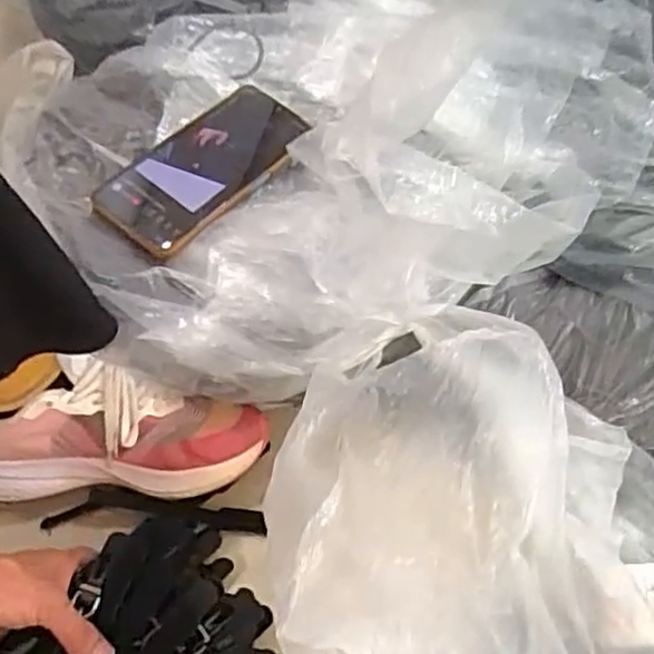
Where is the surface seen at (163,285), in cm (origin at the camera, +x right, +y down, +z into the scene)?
(-10.4, -2.8, 47.5)

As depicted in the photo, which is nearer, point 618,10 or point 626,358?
point 626,358

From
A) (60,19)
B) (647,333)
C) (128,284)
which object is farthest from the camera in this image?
(60,19)

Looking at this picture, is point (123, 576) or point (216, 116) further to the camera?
point (216, 116)

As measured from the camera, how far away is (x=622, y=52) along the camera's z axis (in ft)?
2.106

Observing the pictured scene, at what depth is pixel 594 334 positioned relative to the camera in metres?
0.559

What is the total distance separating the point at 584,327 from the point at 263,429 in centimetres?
26.9

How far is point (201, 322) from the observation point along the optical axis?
471mm

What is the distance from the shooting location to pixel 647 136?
2.033 ft

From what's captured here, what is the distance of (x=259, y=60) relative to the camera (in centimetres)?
59.8

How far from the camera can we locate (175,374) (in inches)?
21.17

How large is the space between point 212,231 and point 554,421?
0.265 meters

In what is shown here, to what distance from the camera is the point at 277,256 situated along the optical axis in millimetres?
489

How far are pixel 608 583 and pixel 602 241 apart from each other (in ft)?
0.891

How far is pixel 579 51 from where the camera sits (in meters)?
0.653

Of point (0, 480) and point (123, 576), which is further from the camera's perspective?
point (0, 480)

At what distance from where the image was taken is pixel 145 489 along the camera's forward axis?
22.53 inches

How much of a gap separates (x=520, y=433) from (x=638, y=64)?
440mm

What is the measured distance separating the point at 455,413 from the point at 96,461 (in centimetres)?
30.5

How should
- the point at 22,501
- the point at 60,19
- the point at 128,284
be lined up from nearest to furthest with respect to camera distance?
the point at 128,284
the point at 22,501
the point at 60,19

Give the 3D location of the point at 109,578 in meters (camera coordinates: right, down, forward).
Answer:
(-0.145, 0.170, 0.509)

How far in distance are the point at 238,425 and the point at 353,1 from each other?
0.404m

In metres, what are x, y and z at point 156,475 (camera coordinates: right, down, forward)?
(-0.127, 0.111, 0.563)
